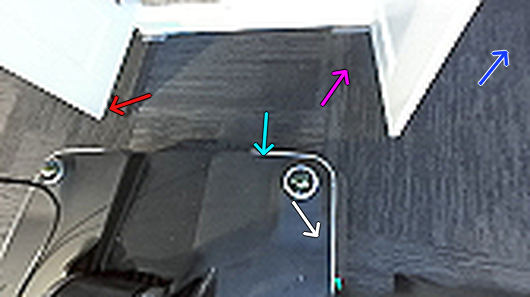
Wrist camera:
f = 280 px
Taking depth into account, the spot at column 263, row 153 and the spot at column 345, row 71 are 461 millimeters apart.
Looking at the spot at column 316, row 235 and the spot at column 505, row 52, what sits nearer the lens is the spot at column 316, row 235.
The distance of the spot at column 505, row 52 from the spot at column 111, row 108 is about 1207 millimeters.
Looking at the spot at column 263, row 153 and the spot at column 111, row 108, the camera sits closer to the spot at column 263, row 153.
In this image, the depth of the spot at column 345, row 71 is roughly 813 millimeters.
